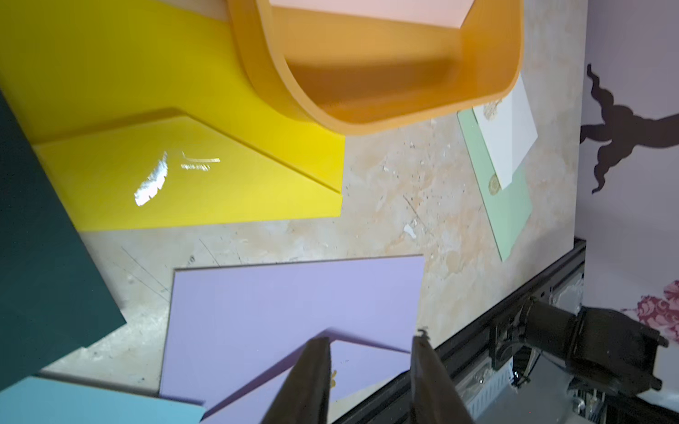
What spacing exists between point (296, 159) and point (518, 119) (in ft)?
1.064

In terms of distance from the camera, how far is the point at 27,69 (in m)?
0.136

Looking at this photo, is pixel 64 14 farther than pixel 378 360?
No

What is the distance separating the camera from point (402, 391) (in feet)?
1.057

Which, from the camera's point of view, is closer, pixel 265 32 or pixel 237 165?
pixel 265 32

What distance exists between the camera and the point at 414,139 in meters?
0.283

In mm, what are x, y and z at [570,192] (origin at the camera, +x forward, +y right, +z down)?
(560, 452, -37)

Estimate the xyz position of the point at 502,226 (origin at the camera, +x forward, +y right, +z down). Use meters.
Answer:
(0.406, 0.226, 0.018)

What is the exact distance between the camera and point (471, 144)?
1.109ft

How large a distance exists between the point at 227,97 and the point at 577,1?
642mm

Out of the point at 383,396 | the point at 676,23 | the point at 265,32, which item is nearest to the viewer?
the point at 265,32

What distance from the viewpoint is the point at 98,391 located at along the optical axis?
0.566 feet

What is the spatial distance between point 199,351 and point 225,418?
0.051m

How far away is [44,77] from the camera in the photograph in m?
0.139

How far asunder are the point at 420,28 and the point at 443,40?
34 mm

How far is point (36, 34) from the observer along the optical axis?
0.135 meters

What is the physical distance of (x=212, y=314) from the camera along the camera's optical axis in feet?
0.650

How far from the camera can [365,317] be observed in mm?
277

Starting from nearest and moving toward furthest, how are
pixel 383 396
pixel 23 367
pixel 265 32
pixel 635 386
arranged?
pixel 265 32 → pixel 23 367 → pixel 383 396 → pixel 635 386

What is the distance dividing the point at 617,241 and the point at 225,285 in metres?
0.773

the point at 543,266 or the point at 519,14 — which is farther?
the point at 543,266

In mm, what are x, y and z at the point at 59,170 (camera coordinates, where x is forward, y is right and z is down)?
(147, -125, -18)

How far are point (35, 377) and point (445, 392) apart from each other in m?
0.186
